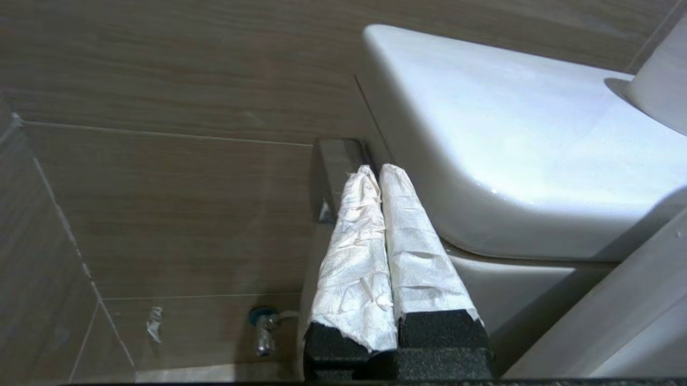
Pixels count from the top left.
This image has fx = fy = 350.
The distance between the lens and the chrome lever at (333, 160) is 6.8 in.
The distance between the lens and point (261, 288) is 22.0 in.
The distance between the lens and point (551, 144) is 5.6 in.
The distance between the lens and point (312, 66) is 12.8 in.
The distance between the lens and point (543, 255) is 4.9 in.
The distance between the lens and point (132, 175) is 14.5 in.
